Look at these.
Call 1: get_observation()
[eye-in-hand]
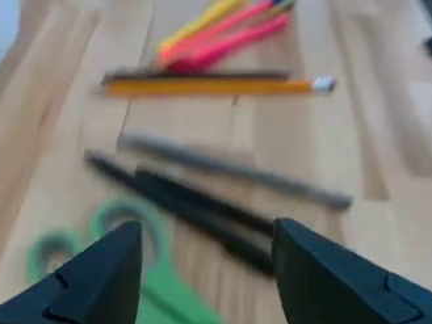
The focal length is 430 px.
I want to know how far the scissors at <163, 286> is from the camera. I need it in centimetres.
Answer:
21.1 centimeters
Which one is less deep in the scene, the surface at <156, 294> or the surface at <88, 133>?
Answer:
The surface at <156, 294>
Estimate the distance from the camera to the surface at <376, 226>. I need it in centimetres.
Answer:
27.3 centimeters
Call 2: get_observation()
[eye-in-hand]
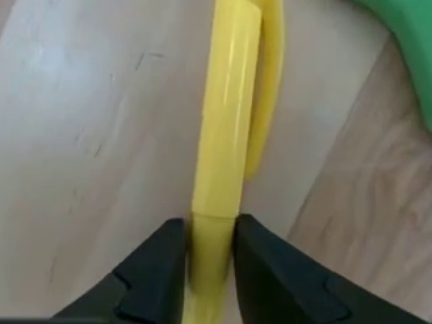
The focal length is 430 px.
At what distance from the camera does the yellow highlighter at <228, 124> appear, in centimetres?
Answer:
8.7 centimeters
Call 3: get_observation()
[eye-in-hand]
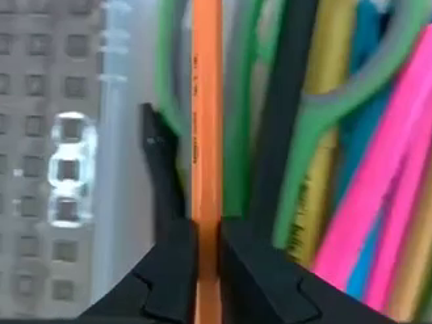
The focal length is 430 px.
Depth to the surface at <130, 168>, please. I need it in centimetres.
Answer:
16.3 centimeters
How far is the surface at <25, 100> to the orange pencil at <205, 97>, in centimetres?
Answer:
10.9 centimeters
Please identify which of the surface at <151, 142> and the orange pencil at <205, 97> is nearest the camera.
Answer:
The orange pencil at <205, 97>
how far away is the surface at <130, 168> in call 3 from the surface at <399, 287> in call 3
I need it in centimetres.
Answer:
9.9 centimeters
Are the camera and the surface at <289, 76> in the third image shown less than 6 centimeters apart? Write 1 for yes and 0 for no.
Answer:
0
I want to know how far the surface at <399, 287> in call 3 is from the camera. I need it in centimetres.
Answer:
12.6 centimeters
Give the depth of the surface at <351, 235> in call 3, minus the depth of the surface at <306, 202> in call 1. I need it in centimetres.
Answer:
-15.0 centimeters
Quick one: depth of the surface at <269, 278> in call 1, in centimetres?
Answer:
23.4 centimeters
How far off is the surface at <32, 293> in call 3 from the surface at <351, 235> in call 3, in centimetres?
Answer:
13.4 centimeters
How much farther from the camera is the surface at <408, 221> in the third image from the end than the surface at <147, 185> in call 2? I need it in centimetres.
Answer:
18.5 centimeters
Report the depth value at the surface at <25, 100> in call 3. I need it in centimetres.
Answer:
17.7 centimeters
